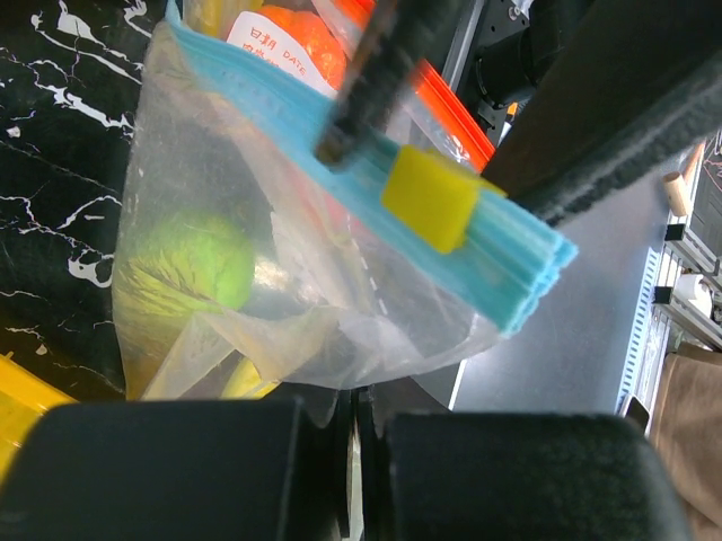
In the actual world, point (591, 44) is how far from point (147, 42)?
(1) 33.2 cm (2) 67.5 cm (3) 137.5 cm
1
How far is point (64, 307) from where the picture was taken?
(1) 28.4 cm (2) 16.8 cm
1
Where along the depth axis is point (490, 390), counting from the camera?
(1) 87.0 cm (2) 50.6 cm
2
I want to know how far point (469, 81) is from the camera.
(1) 101.1 cm (2) 9.8 cm (3) 21.3 cm (4) 46.4 cm
4
Along the viewing direction, how far away is point (591, 44)?
(1) 6.3 cm (2) 13.4 cm
1
What's the 3D distance point (64, 307) to point (469, 81)?
(1) 292.0 cm (2) 80.4 cm (3) 153.3 cm (4) 42.2 cm
4
